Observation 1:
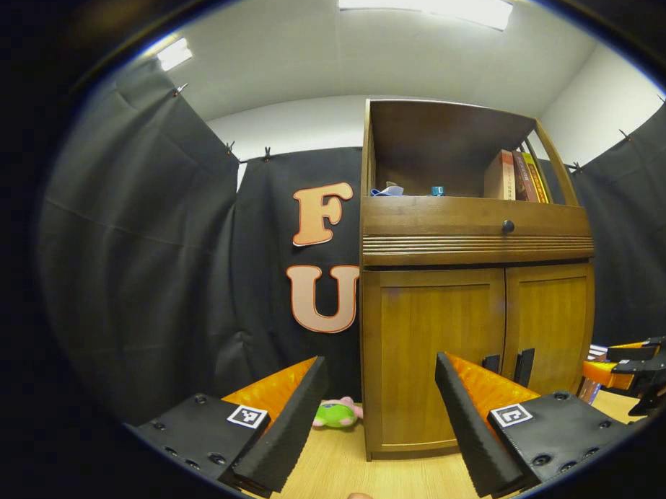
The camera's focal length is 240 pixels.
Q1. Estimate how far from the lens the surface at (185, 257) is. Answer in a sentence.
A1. The z-distance from the camera to the surface at (185, 257) is 71 cm.

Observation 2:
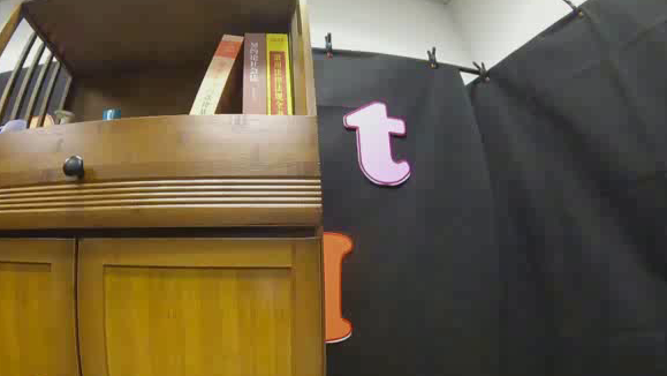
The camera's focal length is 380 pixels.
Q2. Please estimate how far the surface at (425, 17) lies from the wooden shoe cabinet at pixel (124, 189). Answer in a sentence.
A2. The 3D distance between the surface at (425, 17) and the wooden shoe cabinet at pixel (124, 189) comes to 201 cm.

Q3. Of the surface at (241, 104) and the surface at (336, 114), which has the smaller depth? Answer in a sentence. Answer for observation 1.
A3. Of the surface at (241, 104) and the surface at (336, 114), the camera is closer to the surface at (336, 114).

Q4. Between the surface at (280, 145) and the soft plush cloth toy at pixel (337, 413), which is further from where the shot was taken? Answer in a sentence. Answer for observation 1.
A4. Of the soft plush cloth toy at pixel (337, 413) and the surface at (280, 145), the one farther from the camera is the surface at (280, 145).

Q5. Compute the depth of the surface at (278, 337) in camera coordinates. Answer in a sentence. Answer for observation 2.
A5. The camera sees the surface at (278, 337) at a depth of 35 cm.

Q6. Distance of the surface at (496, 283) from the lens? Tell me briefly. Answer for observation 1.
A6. The camera depth at the surface at (496, 283) is 35 cm.

